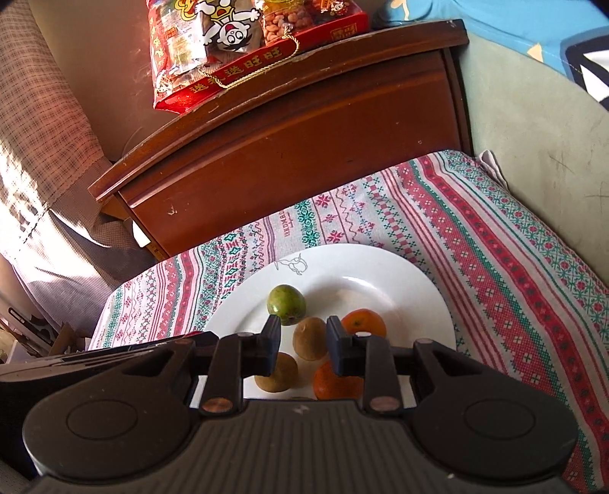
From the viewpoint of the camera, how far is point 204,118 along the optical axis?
0.822 ft

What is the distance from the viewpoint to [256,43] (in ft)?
1.17

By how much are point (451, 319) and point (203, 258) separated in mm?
284

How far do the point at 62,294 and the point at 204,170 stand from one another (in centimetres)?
48.6

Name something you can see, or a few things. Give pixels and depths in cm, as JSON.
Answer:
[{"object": "green fruit", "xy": [286, 304], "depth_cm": 20.6}, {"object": "brown fruit", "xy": [310, 340], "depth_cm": 17.9}, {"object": "orange", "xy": [364, 323], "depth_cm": 16.9}]

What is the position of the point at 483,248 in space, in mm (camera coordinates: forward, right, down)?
(194, 147, -5)

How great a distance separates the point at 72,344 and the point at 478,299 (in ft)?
2.48

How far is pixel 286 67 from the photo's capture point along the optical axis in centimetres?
22.0

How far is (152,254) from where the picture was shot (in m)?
0.56

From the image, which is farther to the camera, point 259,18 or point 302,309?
point 259,18

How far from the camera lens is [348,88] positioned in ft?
0.81

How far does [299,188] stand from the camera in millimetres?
325

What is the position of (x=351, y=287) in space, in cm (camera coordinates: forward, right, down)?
(22.3, 4.1, 2.5)

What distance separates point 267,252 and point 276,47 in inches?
13.16

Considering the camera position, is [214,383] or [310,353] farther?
[310,353]

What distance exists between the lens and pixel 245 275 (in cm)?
29.1

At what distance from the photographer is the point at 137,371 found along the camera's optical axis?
0.07m
